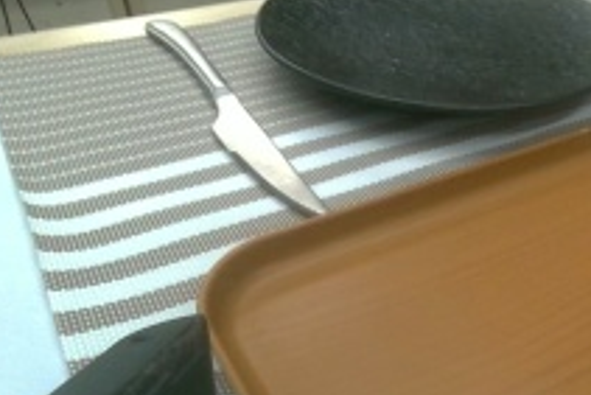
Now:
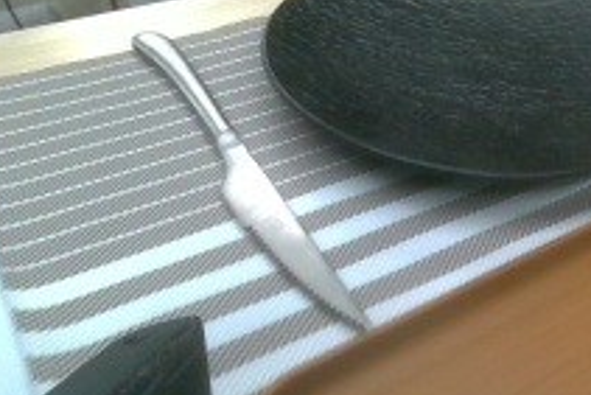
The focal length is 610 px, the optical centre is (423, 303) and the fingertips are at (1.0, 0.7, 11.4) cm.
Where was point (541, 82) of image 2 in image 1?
[504, 56]
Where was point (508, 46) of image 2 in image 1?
[477, 31]
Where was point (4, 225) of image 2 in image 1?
[23, 150]
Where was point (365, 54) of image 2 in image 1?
[348, 34]
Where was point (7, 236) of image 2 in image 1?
[26, 158]
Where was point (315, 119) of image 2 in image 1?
[296, 67]
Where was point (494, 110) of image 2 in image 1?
[459, 75]
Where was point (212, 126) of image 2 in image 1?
[209, 85]
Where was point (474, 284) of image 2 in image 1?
[421, 185]
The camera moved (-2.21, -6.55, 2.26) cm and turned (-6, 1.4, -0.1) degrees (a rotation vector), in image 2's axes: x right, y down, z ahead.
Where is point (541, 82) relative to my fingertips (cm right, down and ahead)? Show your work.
In image 1: (504, 56)
Lens distortion: small
Corrected for the turn = (504, 56) rotated by (6, -1.4, 0.1) degrees = (493, -21)
Parallax in y = -21 - 82 = -103 px
Pixels from centre = -21 - 303 = -324 px
Depth = (focal length * move down - pixels from centre * move ahead) / parallax = (610 * (-6.55) - (-324) * 2.26) / (-103) = (-3995.5 - (-732.24)) / (-103) = -3263.26 / (-103) = 31.7 cm
Right of the camera = (x - centre x) * depth / focal length = (541 - 423) * 31.7 / 610 = 6.1 cm
Down from the camera = (y - centre y) * depth / focal length = (82 - 303) * 31.7 / 610 = -11.5 cm
From the fingertips = (right, down, depth) - fingertips = (6.1, -11.5, 31.7) - (1.0, 0.7, 11.4) = (5.1, -12.2, 20.3) cm
Between the fingers? no
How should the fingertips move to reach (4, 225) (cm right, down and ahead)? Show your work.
In image 1: (23, 150)
Lens distortion: small
Corrected for the turn = (23, 150) rotated by (6, -1.4, 0.1) degrees = (-12, 76)
Parallax in y = 76 - 225 = -149 px
Pixels from centre = 76 - 303 = -227 px
Depth = (focal length * move down - pixels from centre * move ahead) / parallax = (610 * (-6.55) - (-227) * 2.26) / (-149) = (-3995.5 - (-513.02)) / (-149) = -3482.48 / (-149) = 23.4 cm
Right of the camera: about -16.3 cm
Down from the camera: about -3.0 cm
From the fingertips = (right, down, depth) - fingertips = (-16.3, -3.0, 23.4) - (1.0, 0.7, 11.4) = (-17.3, -3.7, 12.0) cm
Between the fingers? no
